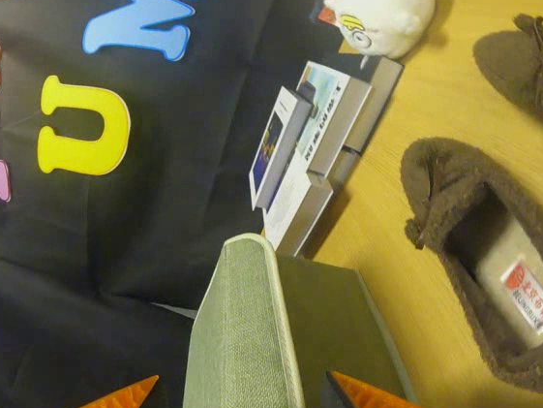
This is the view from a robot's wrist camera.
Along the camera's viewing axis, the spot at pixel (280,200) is 53.4 cm out.
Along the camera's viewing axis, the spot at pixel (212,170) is 86.7 cm out.
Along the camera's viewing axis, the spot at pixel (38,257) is 96.1 cm out.
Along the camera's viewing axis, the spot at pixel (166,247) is 98.5 cm out.
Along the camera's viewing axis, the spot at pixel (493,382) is 15.7 cm out.
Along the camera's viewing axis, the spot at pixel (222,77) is 74.1 cm out.
